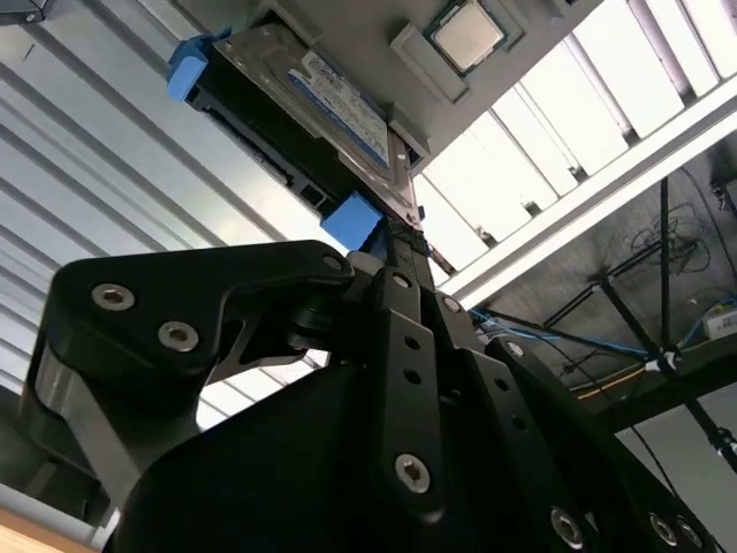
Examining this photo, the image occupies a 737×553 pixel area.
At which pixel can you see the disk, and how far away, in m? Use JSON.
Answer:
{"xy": [334, 104], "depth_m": 0.212}

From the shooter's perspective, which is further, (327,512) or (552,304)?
(552,304)

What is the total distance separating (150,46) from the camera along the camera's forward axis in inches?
11.46

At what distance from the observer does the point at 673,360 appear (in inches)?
41.02

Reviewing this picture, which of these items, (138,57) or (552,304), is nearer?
(138,57)

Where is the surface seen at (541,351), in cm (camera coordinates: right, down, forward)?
(56.4, 24.9, 146.4)

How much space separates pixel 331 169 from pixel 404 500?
0.13 meters

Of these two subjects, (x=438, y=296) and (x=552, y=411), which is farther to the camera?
(x=438, y=296)

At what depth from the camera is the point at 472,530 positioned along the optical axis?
0.222 feet

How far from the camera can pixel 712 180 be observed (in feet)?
3.88

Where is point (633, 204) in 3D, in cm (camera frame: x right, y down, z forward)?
(72.6, -19.0, 123.1)

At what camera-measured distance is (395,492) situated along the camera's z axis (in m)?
0.06

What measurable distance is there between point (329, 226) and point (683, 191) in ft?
4.43

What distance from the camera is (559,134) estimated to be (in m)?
0.32

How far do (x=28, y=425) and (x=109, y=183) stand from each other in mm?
307

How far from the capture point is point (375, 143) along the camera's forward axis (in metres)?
0.22

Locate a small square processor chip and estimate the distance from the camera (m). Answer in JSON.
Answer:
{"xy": [468, 32], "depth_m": 0.267}

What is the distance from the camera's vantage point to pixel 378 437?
68 millimetres

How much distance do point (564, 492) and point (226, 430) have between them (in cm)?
5.4
